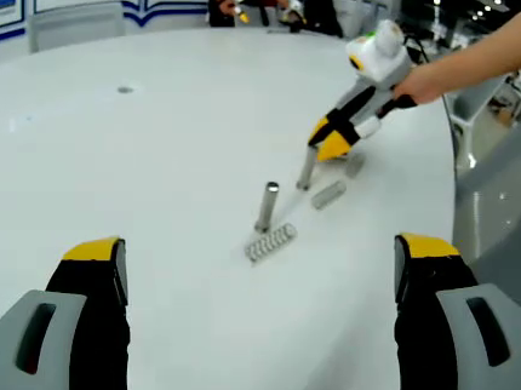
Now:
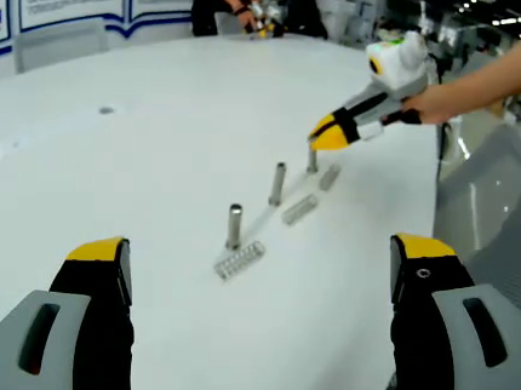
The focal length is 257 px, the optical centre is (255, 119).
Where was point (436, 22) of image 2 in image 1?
[449, 28]
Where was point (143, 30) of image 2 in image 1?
[159, 19]
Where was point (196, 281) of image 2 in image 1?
[223, 265]
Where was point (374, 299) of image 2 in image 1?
hidden
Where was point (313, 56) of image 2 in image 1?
[324, 53]
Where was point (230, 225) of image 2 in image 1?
[264, 205]
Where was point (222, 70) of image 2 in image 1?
[241, 59]
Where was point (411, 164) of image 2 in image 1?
[430, 159]
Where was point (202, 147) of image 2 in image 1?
[226, 129]
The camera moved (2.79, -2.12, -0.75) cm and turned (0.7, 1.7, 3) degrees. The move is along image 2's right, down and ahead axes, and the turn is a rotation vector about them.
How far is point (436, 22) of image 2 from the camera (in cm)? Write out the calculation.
Same point in image 1: (449, 28)
Lens distortion: too large to triangulate
Estimated depth ≈ 382.0 cm
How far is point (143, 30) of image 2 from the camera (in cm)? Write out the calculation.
Same point in image 1: (159, 19)
Lens distortion: too large to triangulate
Estimated depth ≈ 219.4 cm
